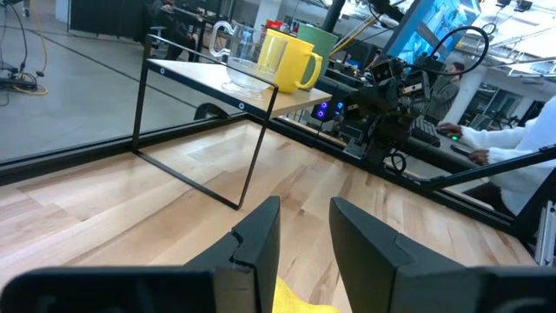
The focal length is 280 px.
| fingertip distance (the yellow mug) | 0.395 metres |
| Hand cam up/down from the gripper's centerline for the cloth at (288, 300) | Down |
| sideways alignment to the cloth at (288, 300) | Left by 0.003 metres |
| the cloth at (288, 300) ahead of fingertips along the tool axis | 0.096 metres |
